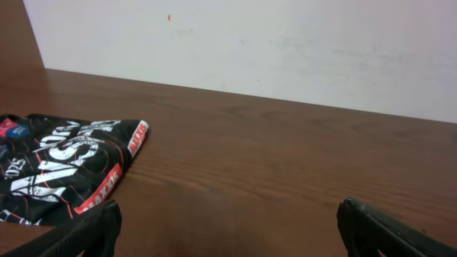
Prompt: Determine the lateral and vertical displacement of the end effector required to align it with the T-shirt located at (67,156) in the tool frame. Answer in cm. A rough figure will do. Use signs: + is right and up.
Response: -20, -8

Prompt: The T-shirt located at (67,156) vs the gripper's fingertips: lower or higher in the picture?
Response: higher

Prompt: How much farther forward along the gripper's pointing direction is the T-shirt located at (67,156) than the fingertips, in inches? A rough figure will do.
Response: 6

